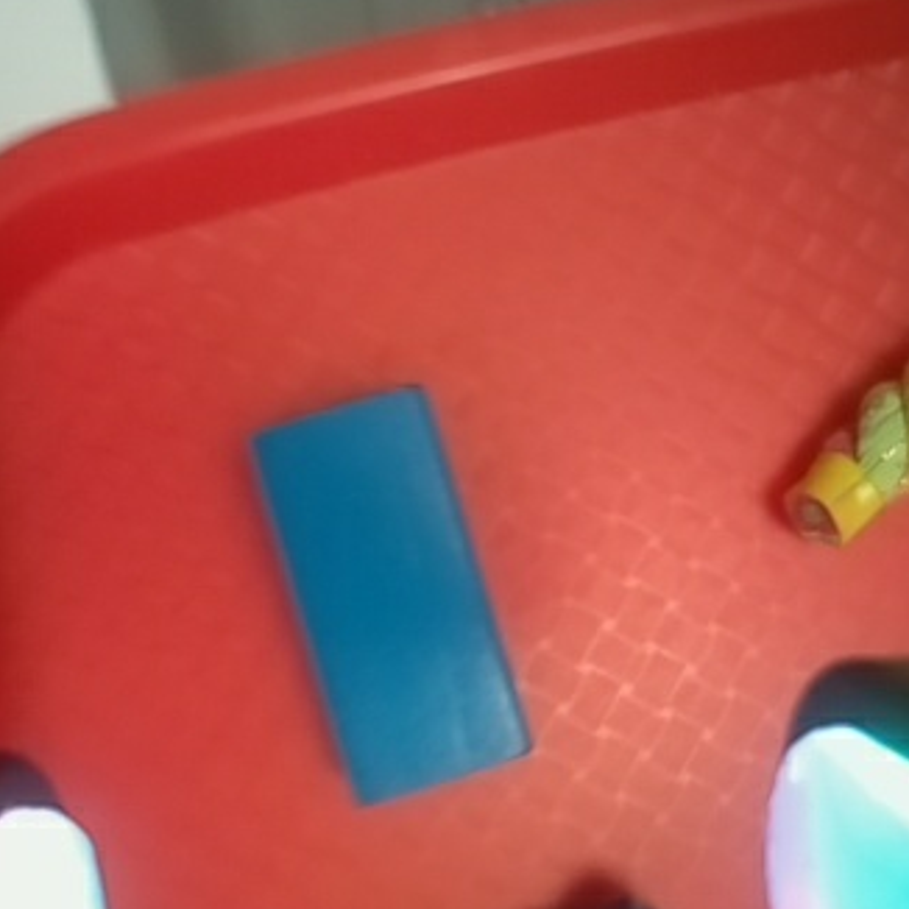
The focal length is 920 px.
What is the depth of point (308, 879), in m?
0.15
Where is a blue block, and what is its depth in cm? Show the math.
Pixel: (358, 486)
Edges: (333, 411), (445, 780)
Span in pixels = √((445 − 333)² + (780 − 411)²) = 386 px
Actual span ≈ 5.9 cm
Distance from the camera = focal length × actual span / span in pixels = 920 × 5.9 / 386 = 14.1 cm
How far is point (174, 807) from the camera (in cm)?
15.1
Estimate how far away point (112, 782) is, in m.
0.15
